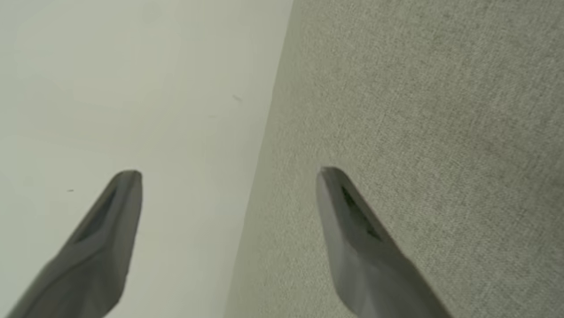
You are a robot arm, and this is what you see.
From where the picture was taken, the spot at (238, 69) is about 0.65 m away.
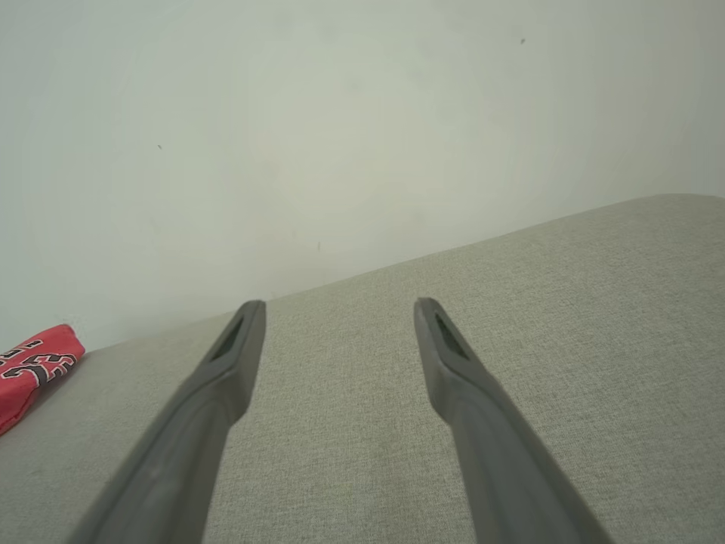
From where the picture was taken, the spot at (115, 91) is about 0.59 m away.
